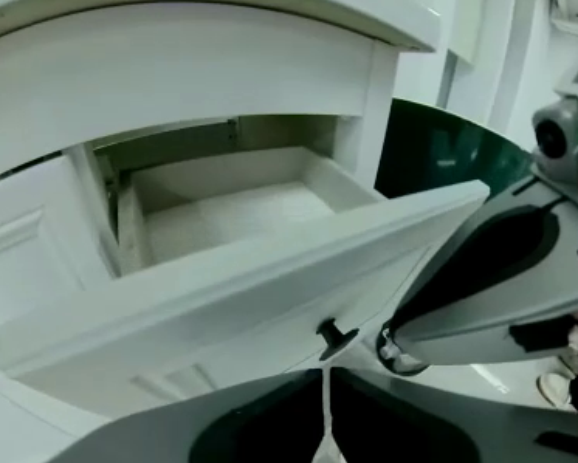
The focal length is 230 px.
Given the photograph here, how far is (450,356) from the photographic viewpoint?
73 mm

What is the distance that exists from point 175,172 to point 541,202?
31.7 cm

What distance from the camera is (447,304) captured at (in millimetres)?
76

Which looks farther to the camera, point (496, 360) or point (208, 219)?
point (208, 219)

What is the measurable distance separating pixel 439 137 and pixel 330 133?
0.659 ft

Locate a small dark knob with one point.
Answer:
(332, 333)

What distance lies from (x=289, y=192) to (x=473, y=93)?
2048 millimetres

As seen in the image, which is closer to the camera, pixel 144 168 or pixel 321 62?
pixel 321 62

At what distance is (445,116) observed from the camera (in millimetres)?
322

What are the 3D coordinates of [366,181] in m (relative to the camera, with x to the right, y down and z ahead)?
(0.106, -0.071, 0.312)

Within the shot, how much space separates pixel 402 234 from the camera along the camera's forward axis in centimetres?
13.1

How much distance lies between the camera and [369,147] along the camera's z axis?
0.29 metres

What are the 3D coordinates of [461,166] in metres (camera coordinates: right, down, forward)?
(0.288, -0.121, 0.333)

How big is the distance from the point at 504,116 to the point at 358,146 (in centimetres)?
283.3

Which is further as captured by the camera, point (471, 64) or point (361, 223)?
point (471, 64)

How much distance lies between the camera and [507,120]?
5.832ft

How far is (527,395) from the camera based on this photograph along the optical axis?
422mm

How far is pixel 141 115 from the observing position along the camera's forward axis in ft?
0.51
